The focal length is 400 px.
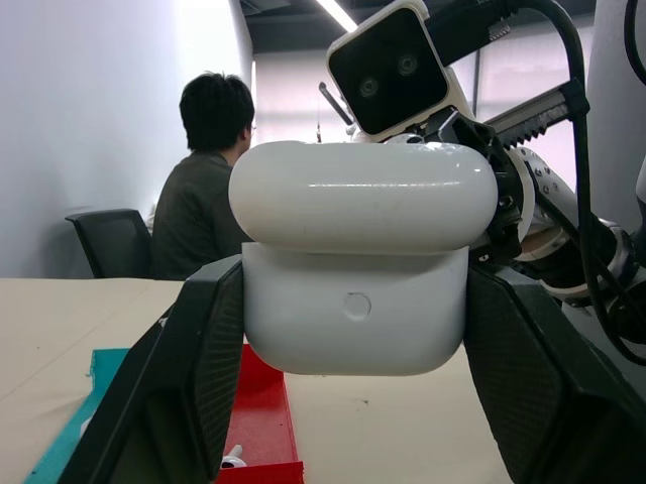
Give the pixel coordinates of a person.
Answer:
(207, 193)

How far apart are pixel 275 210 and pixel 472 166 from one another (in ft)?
0.131

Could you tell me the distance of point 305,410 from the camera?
0.344 metres

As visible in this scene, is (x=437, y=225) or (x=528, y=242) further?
(x=528, y=242)

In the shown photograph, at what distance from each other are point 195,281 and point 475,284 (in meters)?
0.060

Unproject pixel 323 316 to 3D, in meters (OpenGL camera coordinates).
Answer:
(0.001, -0.016, -0.086)

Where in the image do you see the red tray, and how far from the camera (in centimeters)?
[264,404], 33.9 centimeters

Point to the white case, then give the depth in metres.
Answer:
(353, 304), 0.086 metres

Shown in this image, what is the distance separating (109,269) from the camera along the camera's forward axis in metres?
0.949

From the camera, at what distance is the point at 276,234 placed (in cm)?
8.0

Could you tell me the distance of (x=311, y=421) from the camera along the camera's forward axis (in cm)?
32.9

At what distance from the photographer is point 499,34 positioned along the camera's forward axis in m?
0.165

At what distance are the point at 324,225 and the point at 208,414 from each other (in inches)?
1.55

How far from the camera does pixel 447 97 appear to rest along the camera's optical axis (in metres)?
0.168

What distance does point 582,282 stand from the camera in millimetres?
257

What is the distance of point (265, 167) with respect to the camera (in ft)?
0.259

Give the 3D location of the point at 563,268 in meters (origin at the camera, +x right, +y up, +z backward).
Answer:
(0.159, -0.016, -0.254)

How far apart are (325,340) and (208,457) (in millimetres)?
32

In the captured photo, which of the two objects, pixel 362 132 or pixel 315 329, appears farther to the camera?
pixel 362 132

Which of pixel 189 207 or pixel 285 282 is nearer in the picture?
pixel 285 282
